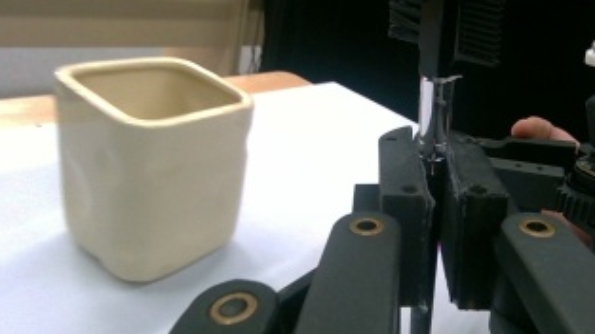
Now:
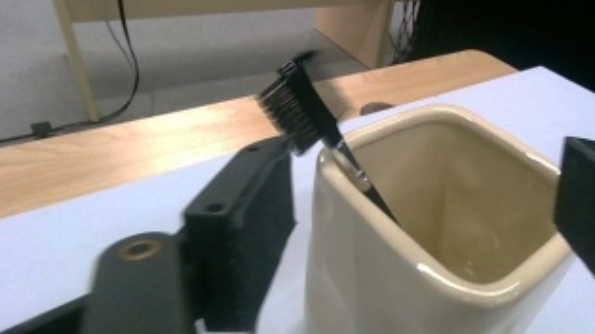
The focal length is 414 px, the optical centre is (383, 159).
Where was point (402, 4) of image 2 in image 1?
[250, 48]
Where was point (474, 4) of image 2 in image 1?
[312, 47]
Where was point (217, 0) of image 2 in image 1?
[36, 34]
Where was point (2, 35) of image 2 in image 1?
out of view
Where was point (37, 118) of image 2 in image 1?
out of view
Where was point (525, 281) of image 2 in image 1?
[177, 123]
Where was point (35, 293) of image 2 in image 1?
out of view
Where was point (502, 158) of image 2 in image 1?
[210, 90]
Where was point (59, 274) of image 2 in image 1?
out of view
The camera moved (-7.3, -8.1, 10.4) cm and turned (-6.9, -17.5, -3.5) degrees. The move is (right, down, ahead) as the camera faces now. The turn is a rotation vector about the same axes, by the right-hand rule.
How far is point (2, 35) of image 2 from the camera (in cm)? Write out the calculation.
Same point in image 1: out of view, so can't triangulate
Estimated depth ≈ 175.6 cm
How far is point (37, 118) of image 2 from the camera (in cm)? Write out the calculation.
Same point in image 1: out of view, so can't triangulate
Estimated depth ≈ 136.6 cm
